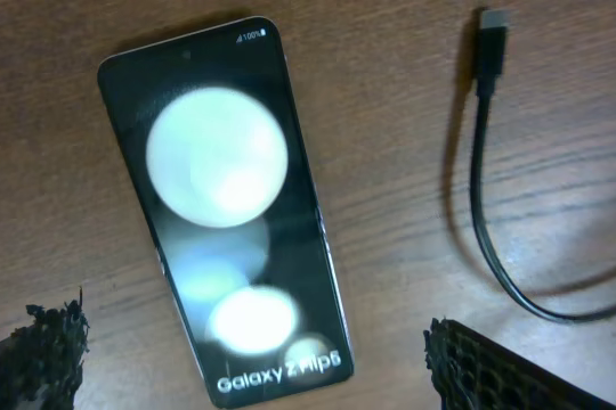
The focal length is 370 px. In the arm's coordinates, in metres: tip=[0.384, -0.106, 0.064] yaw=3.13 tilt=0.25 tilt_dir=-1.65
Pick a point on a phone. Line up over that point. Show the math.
Phone: pixel (224, 216)
Going straight down, the gripper lands at: (259, 253)
Gap right in the image: about -0.014 m
Gap up in the image: about 0.016 m
Image right, in the arm's axes = (cos(yaw), sin(yaw)) = (cos(3.13), sin(3.13)) = (-1.000, 0.012)
Image up, in the arm's axes = (-sin(yaw), cos(yaw)) = (-0.012, -1.000)
Move = gap right * image right + gap up * image up = -0.014 * (-1.000, 0.012) + 0.016 * (-0.012, -1.000) = (0.014, -0.016) m
Target = tip + move = (0.384, -0.106) + (0.014, -0.016) = (0.398, -0.122) m
Length of the move = sqrt(0.014^2 + (-0.016)^2) = 0.021 m
Lined up to begin with (within 0.02 m)? 0.021 >= 0.02, so no
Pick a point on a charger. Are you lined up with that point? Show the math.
Charger: pixel (479, 214)
Going straight down, the gripper lands at: (259, 253)
Gap right in the image: about 0.093 m
Gap up in the image: about 0.018 m
Image right, in the arm's axes = (cos(yaw), sin(yaw)) = (cos(3.13), sin(3.13)) = (-1.000, 0.012)
Image up, in the arm's axes = (-sin(yaw), cos(yaw)) = (-0.012, -1.000)
Move = gap right * image right + gap up * image up = 0.093 * (-1.000, 0.012) + 0.018 * (-0.012, -1.000) = (-0.093, -0.017) m
Target = tip + move = (0.384, -0.106) + (-0.093, -0.017) = (0.291, -0.123) m
Length of the move = sqrt((-0.093)^2 + (-0.017)^2) = 0.095 m
Lined up (within 0.02 m)? 0.095 >= 0.02, so no
